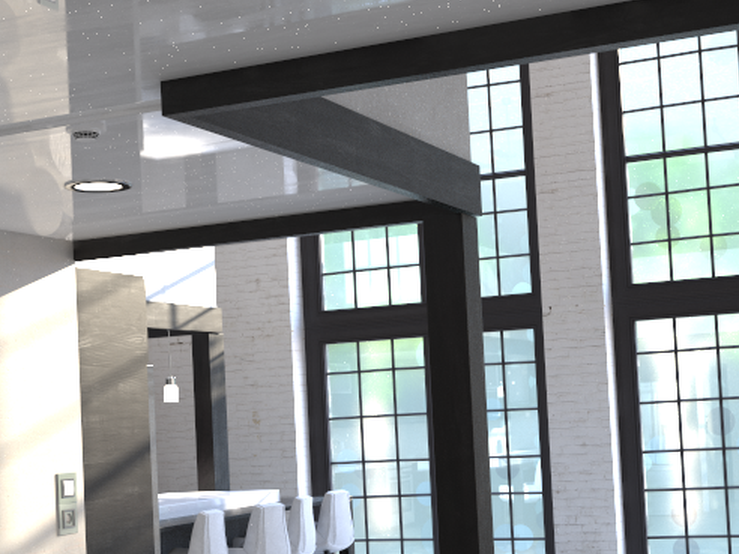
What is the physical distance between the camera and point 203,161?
4215mm

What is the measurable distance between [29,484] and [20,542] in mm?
238

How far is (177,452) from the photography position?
13.0 m

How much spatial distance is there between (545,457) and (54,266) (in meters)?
6.82

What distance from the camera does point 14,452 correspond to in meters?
5.33

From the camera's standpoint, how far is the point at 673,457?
11218 mm

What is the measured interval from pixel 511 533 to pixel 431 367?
23.7 ft

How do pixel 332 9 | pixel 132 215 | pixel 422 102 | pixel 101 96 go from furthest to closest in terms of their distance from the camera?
pixel 132 215
pixel 422 102
pixel 101 96
pixel 332 9

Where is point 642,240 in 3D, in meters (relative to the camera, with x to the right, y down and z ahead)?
(2.36, -0.31, 11.49)

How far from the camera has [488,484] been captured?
4912 millimetres

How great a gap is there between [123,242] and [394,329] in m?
6.83

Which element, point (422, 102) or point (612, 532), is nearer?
point (422, 102)

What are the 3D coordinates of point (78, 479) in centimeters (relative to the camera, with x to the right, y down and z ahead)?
(-124, 86, 567)

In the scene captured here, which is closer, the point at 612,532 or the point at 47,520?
the point at 47,520

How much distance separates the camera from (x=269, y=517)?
8586mm

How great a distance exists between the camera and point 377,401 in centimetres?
1245

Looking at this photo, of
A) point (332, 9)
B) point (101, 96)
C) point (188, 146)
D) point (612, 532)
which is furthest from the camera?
point (612, 532)

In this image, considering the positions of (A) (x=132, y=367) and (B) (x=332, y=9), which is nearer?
(B) (x=332, y=9)

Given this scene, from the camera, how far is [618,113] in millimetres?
11613

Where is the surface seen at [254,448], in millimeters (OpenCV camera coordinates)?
(-1089, 1627, 12615)

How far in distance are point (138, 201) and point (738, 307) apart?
7292mm

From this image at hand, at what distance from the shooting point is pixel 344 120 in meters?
4.03

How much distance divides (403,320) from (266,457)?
184 centimetres
